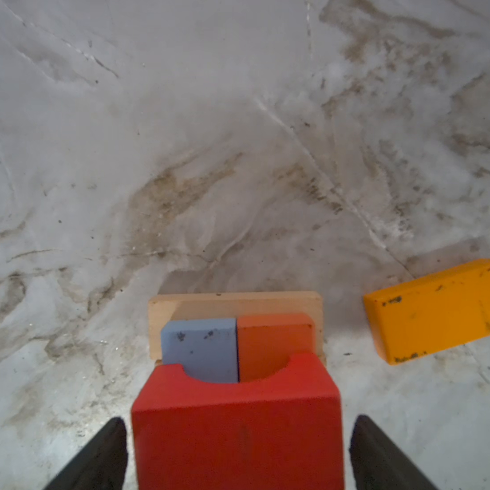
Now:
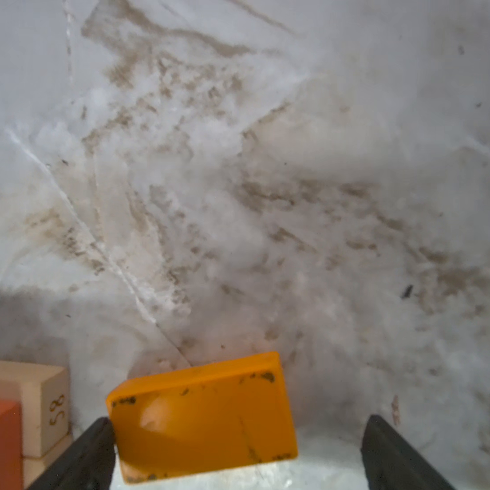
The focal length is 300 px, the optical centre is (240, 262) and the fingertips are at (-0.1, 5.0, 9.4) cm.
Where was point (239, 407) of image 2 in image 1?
[479, 293]
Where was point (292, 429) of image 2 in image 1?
out of view
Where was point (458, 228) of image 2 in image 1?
out of view
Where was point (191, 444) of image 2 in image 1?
[443, 326]
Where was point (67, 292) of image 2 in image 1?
[310, 230]
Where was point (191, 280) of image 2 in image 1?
[413, 211]
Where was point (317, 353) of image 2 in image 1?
out of view
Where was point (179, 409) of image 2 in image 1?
[435, 301]
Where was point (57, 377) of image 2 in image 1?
[318, 295]
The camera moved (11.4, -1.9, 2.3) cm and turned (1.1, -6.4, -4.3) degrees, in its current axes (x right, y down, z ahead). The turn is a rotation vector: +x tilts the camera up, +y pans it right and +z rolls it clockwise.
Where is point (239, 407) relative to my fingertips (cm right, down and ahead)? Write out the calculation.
Same point in image 1: (479, 293)
Lens distortion: small
With the camera's turn undone = (479, 293) rotated by (-1.1, 6.4, 4.3) degrees = (537, 324)
Shift in x = 537 - 239 = 298 px
Pixels from centre = 537 - 240 = 297 px
Depth = (focal length × move right - pixels from centre × move ahead) / shift = (300 × 11.4 - 297 × 2.3) / 298 = (3420 - 683.1) / 298 = 2736.9 / 298 = 9.2 cm
Right of the camera ≈ 0.0 cm
Down from the camera ≈ 4.2 cm
From the fingertips = (right, down, depth) - fingertips = (0.0, 4.2, 9.2) - (-0.1, 5.0, 9.4) = (0.1, -0.8, -0.2) cm
Is that point where the fingertips would close? yes
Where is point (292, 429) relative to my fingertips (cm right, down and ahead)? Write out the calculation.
Same point in image 1: out of view, so can't triangulate
Estimated depth ≈ 9.2 cm
Right of the camera ≈ 1.6 cm
Down from the camera ≈ 4.8 cm
From the fingertips = (right, down, depth) - fingertips = (1.6, 4.8, 9.2) - (-0.1, 5.0, 9.4) = (1.7, -0.2, -0.2) cm
Is that point where the fingertips would close? yes
